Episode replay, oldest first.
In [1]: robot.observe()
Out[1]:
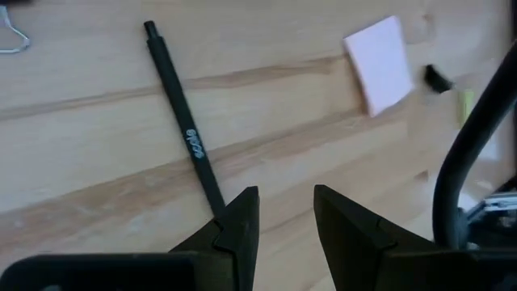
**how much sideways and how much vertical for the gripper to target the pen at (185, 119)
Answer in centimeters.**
left: 5.7; up: 1.7

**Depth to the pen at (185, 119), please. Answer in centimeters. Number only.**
16.2

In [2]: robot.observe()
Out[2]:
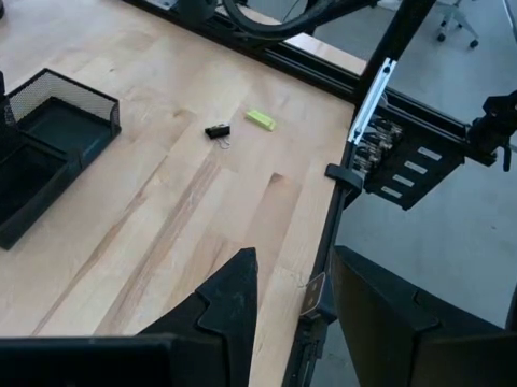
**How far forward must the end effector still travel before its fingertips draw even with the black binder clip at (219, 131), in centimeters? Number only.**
41.8

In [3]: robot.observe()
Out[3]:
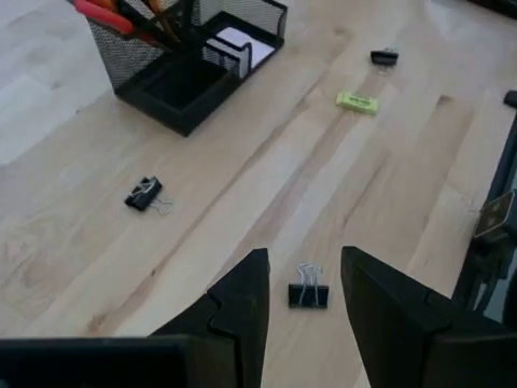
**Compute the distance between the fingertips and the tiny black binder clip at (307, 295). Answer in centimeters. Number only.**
19.7

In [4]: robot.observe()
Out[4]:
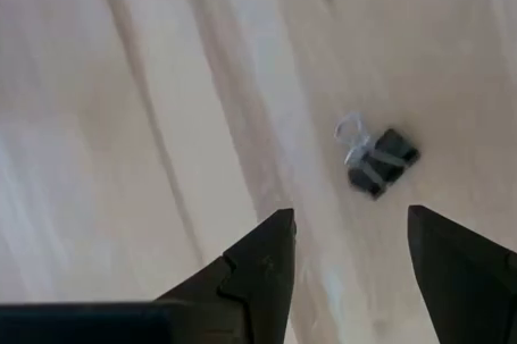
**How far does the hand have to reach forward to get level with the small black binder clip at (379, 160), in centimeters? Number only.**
6.9

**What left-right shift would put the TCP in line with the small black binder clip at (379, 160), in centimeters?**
right: 2.1

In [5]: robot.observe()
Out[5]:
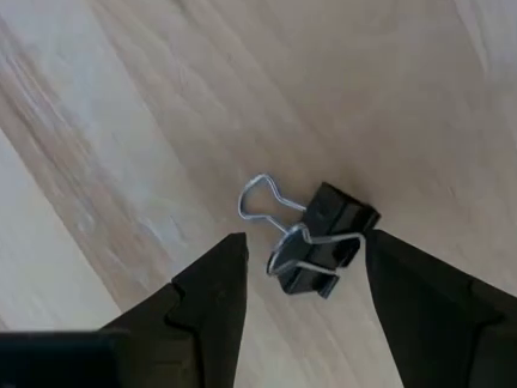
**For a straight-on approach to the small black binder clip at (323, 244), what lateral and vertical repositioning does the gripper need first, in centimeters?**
right: 0.7; down: 0.4

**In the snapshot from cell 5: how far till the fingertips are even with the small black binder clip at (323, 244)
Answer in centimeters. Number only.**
0.7

